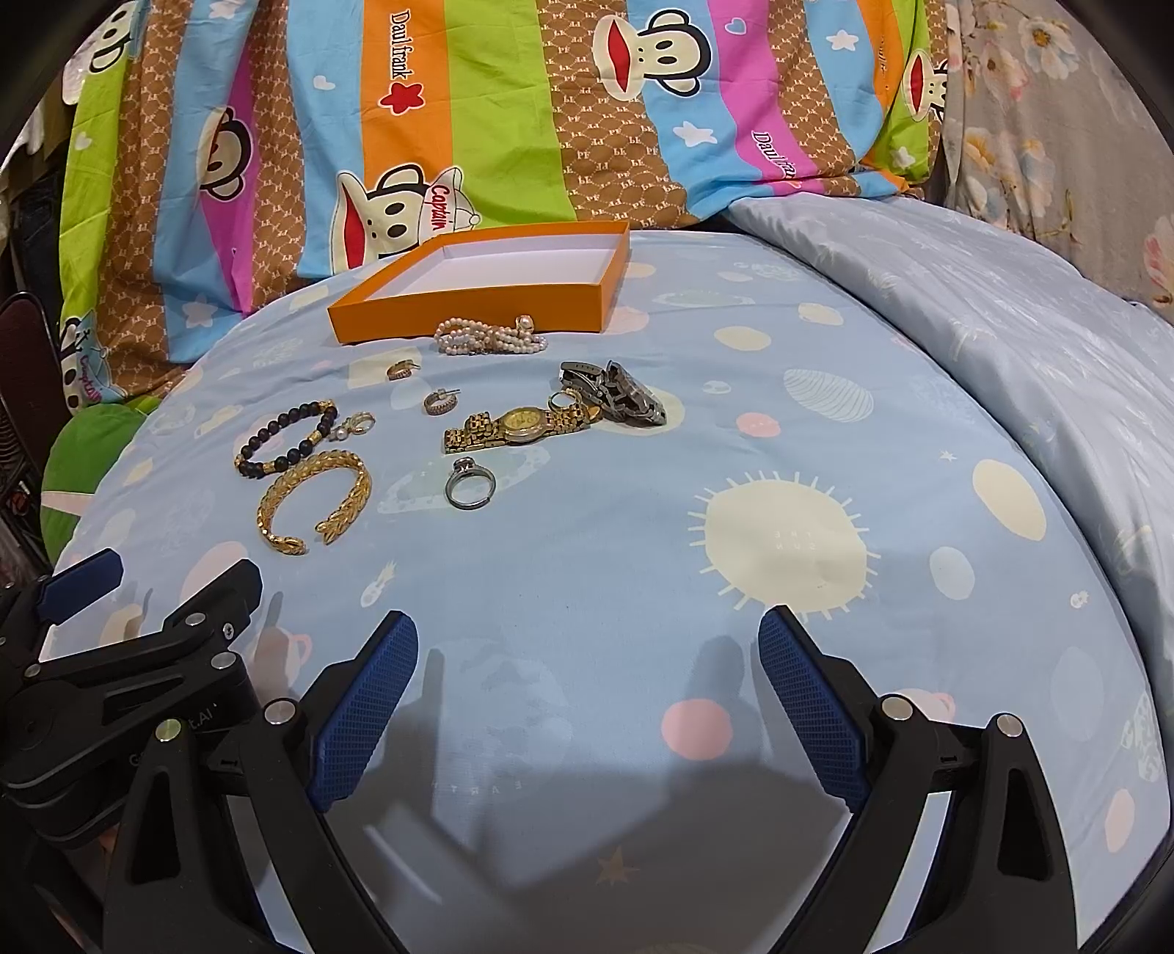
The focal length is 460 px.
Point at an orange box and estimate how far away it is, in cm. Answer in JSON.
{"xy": [560, 273], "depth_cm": 36.0}
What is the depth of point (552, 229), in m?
0.401
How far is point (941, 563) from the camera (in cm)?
13.5
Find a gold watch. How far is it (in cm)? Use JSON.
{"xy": [519, 425], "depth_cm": 19.9}
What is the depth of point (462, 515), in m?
0.168
